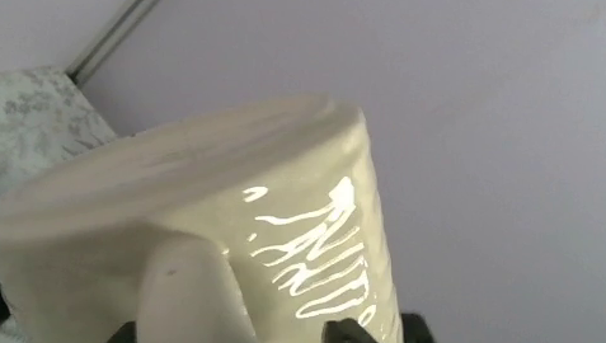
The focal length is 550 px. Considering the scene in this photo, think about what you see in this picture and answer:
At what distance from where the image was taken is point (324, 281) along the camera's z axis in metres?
0.12

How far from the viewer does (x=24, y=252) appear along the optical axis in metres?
0.10

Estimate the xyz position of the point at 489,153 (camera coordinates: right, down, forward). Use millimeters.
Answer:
(247, -26, 778)

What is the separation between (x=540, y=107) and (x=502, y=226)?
0.17 metres

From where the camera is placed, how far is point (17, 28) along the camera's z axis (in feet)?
2.04

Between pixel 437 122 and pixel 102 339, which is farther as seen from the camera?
pixel 437 122

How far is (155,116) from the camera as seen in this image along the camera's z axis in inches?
33.80

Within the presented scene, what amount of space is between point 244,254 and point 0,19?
1.997 feet

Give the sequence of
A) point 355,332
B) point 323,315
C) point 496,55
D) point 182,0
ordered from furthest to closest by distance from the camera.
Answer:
1. point 182,0
2. point 496,55
3. point 323,315
4. point 355,332

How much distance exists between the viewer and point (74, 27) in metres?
0.74

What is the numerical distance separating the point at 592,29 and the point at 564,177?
0.621ft

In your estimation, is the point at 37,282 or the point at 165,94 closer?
the point at 37,282

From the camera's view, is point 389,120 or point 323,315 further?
point 389,120

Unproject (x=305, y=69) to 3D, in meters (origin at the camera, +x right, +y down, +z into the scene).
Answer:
(0.001, -0.147, 0.794)

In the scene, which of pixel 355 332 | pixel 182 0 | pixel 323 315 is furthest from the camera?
pixel 182 0

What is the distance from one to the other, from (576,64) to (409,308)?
0.41 meters

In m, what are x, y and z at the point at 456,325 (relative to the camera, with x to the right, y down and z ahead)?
(0.222, 0.227, 0.856)

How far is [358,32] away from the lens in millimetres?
766

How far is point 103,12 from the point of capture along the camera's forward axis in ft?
2.52

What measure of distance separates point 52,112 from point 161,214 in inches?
28.02

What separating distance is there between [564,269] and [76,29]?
75.8 cm

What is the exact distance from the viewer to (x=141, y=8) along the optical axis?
0.80 m

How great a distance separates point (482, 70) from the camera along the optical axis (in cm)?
75.1
